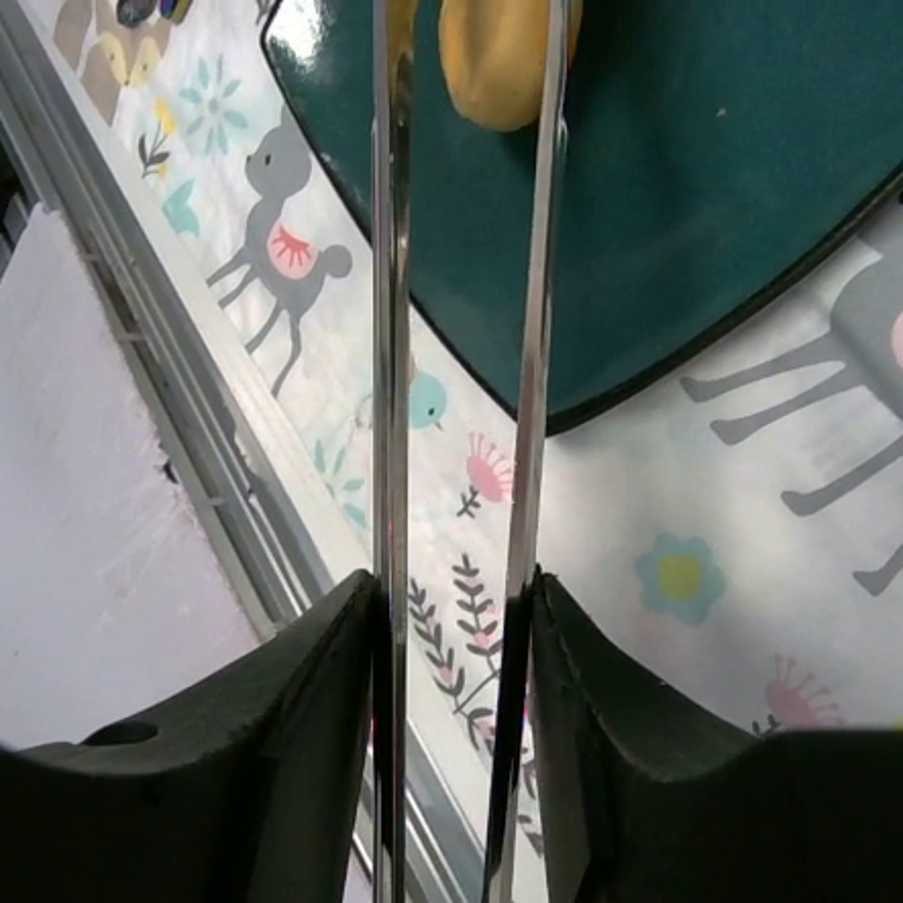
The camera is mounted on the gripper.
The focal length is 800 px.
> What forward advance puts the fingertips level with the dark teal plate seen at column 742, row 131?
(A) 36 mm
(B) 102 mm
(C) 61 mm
B
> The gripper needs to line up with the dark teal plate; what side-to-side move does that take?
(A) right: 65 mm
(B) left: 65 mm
A
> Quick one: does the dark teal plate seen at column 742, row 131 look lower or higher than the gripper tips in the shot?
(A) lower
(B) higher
B
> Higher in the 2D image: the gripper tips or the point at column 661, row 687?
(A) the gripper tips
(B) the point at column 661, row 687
A
